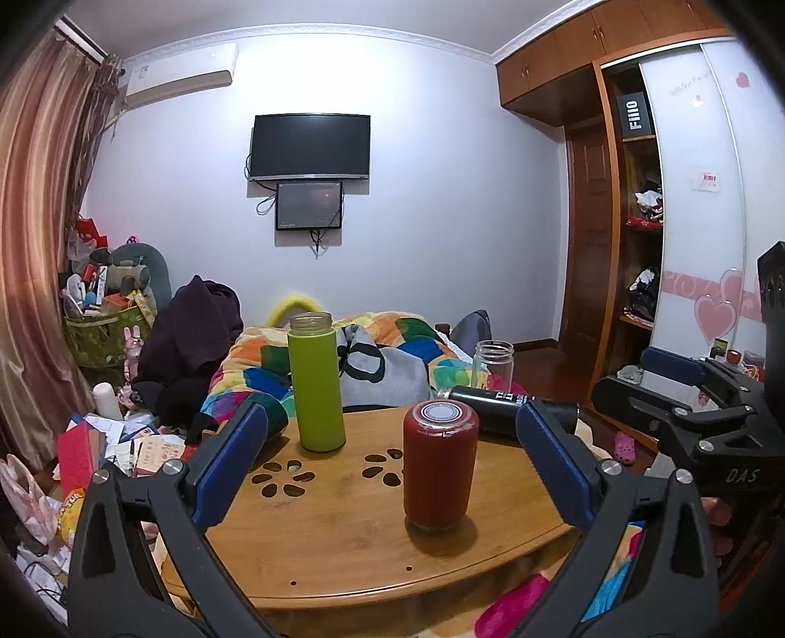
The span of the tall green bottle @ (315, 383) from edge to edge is 61 millimeters.
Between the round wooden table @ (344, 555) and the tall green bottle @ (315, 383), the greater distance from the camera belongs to the tall green bottle.
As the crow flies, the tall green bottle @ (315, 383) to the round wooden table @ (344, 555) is 206 millimeters.
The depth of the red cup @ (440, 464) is 206 millimeters.
